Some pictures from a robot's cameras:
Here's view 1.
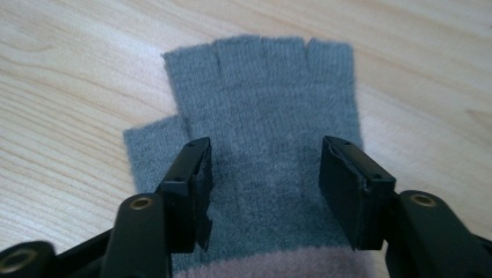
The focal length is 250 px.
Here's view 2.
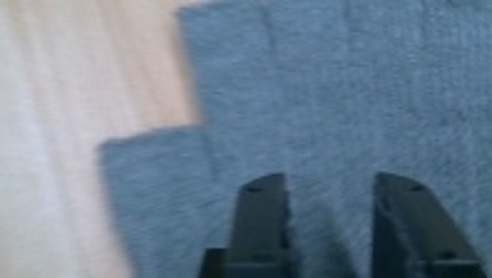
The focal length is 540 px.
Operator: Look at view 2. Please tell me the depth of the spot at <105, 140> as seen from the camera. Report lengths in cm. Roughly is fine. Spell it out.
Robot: sixteen centimetres
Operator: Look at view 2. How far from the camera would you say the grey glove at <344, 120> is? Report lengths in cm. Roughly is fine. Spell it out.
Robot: fourteen centimetres
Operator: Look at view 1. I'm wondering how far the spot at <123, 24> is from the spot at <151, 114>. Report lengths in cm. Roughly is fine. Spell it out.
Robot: six centimetres
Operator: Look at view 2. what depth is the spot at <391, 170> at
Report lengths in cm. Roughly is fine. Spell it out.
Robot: fourteen centimetres
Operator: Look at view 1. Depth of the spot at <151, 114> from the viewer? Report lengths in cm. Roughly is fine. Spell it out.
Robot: thirteen centimetres
